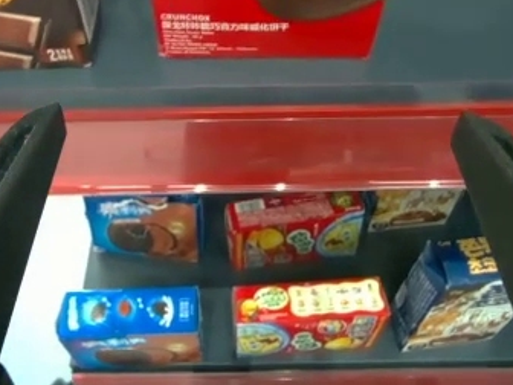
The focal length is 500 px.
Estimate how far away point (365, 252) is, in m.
0.560
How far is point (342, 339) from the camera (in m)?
0.477
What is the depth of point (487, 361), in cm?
48.1
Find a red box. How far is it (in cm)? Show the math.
Pixel: (287, 229)
Edges: (228, 235), (362, 220)
Apparent size = √((362 - 228)² + (235 - 220)²) = 135 px
Real size ≈ 14.2 cm
Depth = focal length × real size / apparent size = 500 × 14.2 / 135 = 52.6 cm
